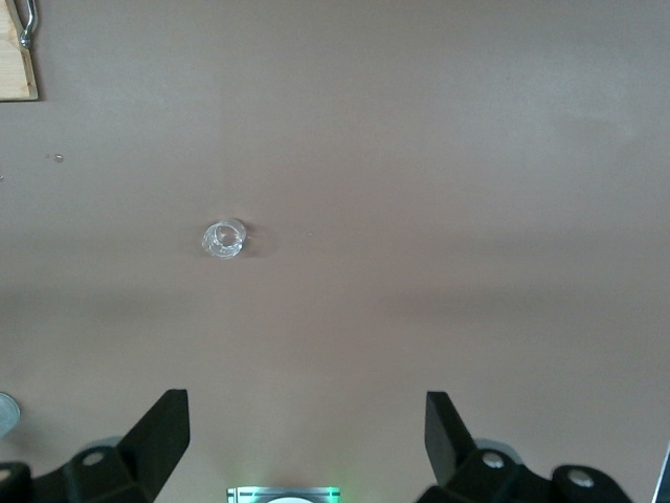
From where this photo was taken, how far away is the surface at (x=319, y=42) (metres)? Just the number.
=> 0.525
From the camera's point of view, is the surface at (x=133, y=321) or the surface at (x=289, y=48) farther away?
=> surface at (x=133, y=321)
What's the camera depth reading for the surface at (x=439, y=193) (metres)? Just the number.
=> 0.582
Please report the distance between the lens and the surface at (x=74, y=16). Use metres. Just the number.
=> 0.508
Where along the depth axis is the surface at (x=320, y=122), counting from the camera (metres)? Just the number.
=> 0.551
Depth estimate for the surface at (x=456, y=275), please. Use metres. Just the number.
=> 0.614
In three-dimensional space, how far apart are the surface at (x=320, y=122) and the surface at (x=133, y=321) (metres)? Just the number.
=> 0.409
